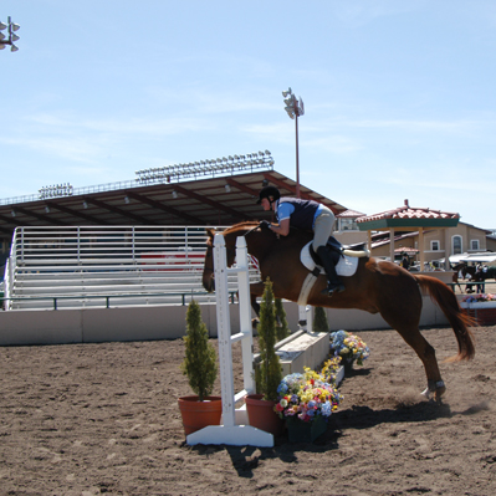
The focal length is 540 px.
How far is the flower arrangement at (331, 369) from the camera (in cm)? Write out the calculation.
Opposite edges: (335, 355), (335, 386)
True size ≈ 33.2 cm
Size in the image = 386 − 355 = 31 px
Depth = focal length × true size ÷ size in the image = 540 × 33.2 ÷ 31 = 578.3 cm
